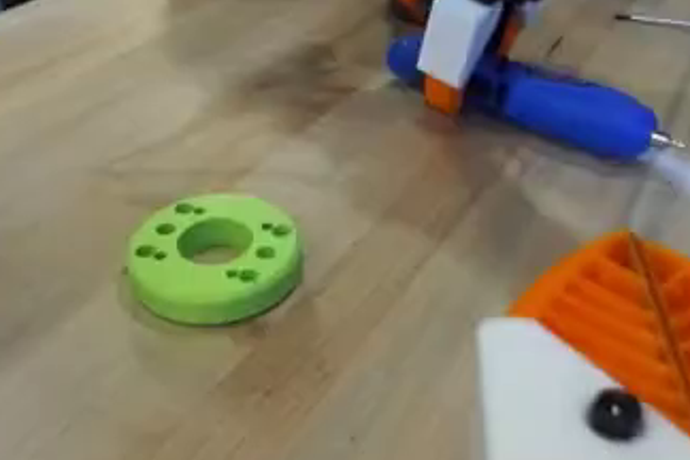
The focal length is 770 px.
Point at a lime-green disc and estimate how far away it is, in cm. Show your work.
Location: (196, 290)
Endpoints: (129, 270), (298, 248)
Apparent span = sqrt((298 - 129)^2 + (270 - 248)^2) = 170 px
True span: about 8.3 cm
Distance = focal length * true span / apparent span = 770 * 8.3 / 170 = 37.6 cm
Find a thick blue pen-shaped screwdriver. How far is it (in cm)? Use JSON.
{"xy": [580, 113], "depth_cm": 51.9}
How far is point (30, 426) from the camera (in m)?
0.33
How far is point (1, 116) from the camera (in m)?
0.52
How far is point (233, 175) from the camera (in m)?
0.49
